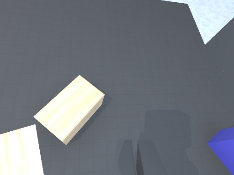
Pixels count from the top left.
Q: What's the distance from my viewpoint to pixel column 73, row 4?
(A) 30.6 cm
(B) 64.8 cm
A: A
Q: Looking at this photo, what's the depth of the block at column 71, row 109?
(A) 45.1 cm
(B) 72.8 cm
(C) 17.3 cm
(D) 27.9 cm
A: C
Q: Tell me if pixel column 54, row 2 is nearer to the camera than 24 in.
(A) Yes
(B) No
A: A
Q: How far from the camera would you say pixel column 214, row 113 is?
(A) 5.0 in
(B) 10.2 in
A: B
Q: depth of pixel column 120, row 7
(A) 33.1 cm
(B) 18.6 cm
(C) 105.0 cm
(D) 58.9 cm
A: A
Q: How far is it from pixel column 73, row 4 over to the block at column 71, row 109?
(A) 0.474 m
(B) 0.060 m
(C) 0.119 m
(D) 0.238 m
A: D
